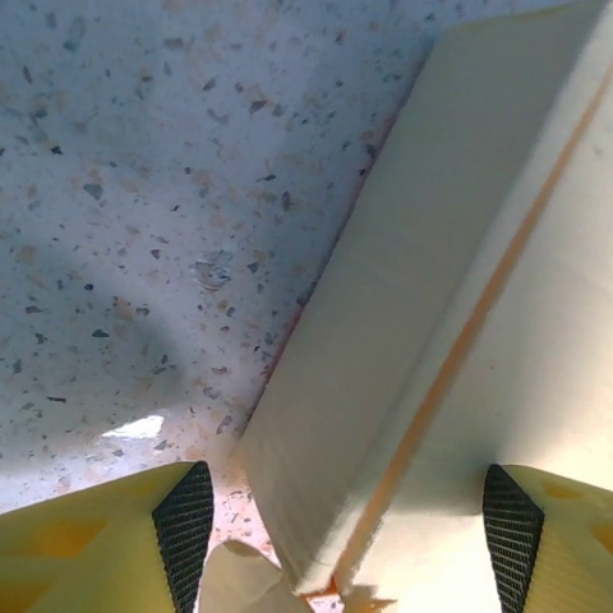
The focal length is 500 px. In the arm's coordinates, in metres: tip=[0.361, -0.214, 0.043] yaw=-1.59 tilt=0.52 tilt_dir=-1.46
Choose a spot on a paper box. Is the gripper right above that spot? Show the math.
Paper box: at (529, 300)
Spot straight below the gripper: (347, 488)
Gap right in the image: about 0.025 m
Gap up in the image: about 0.037 m
Image right, in the arm's axes = (cos(yaw), sin(yaw)) = (cos(-1.59), sin(-1.59)) = (-0.019, -1.000)
Image up, in the arm's axes = (-sin(yaw), cos(yaw)) = (1.000, -0.019)
Move = gap right * image right + gap up * image up = 0.025 * (-0.019, -1.000) + 0.037 * (1.000, -0.019) = (0.037, -0.026) m
New position = tip + move = (0.361, -0.214) + (0.037, -0.026) = (0.398, -0.240) m
Length of the move = sqrt(0.037^2 + (-0.026)^2) = 0.045 m
Lined up (within 0.02 m)? 0.045 >= 0.02, so no
